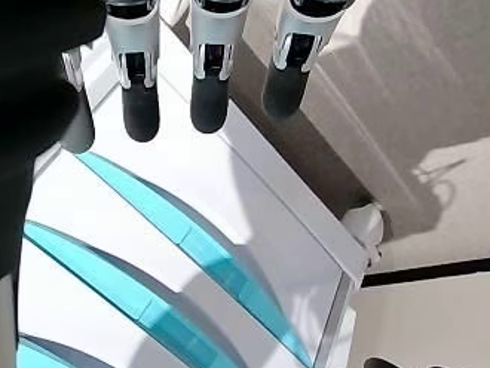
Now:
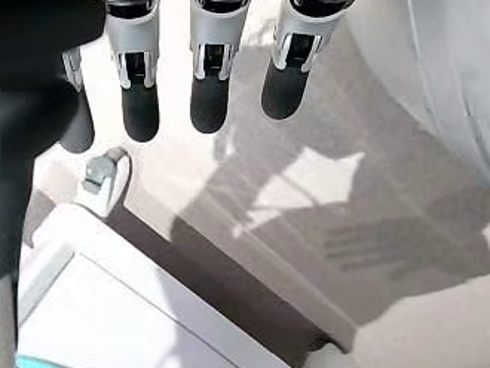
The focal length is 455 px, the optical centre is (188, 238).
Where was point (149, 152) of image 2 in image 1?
out of view
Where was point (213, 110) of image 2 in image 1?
on the gripper
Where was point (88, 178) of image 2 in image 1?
out of view
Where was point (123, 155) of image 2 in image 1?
out of view
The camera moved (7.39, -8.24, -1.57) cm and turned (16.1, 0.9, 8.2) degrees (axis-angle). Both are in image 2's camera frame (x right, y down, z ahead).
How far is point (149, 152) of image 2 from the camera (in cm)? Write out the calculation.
Match in image 1: out of view, so can't triangulate
Estimated depth ≈ 85.9 cm
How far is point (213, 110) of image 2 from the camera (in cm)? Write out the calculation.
Match in image 1: it moves with the camera, so can't triangulate
Estimated depth ≈ 18.2 cm
